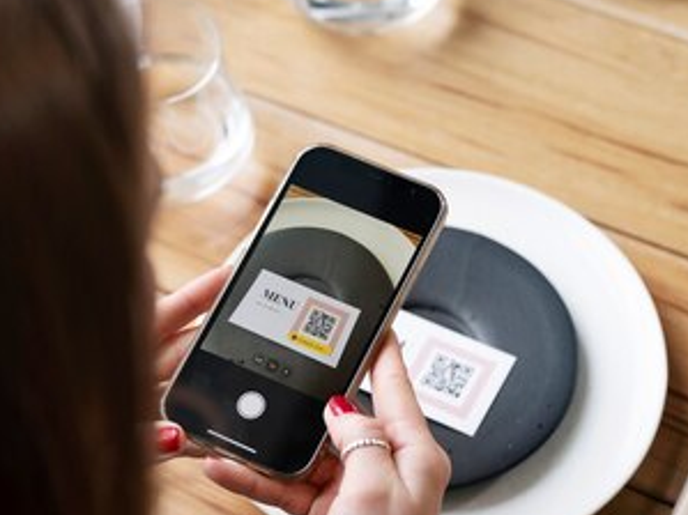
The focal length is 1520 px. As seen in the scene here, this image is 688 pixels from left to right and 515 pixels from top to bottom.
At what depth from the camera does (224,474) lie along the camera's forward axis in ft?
2.96

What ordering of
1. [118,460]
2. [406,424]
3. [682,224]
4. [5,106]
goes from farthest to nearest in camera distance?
[682,224] → [406,424] → [118,460] → [5,106]

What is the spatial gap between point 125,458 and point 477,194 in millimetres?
488

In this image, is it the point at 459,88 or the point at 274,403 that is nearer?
the point at 274,403

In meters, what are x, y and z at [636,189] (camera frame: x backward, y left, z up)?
(-1.05, -0.20, 0.05)

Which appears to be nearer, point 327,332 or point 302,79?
point 327,332

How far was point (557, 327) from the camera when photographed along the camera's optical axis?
3.15 feet

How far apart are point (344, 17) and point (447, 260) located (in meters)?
0.24

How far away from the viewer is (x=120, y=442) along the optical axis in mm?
577

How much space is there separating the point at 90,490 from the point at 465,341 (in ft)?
1.40

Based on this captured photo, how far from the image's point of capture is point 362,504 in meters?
0.84

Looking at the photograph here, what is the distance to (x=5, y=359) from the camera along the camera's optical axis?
51cm

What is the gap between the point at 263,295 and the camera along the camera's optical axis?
917 mm

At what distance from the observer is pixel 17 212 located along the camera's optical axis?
49 centimetres

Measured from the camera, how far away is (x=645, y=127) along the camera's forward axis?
1.08 m

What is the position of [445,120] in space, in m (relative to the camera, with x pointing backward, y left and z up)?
(-1.09, -0.07, 0.10)

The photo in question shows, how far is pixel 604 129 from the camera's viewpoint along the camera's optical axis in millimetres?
1078

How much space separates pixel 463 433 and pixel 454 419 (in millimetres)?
11

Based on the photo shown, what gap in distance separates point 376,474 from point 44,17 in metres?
0.41

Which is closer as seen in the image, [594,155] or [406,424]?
[406,424]

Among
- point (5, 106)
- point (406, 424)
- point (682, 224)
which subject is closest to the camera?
point (5, 106)

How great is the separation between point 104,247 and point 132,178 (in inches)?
1.1

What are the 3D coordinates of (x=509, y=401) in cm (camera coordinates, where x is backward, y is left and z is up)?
(-93, -10, -9)
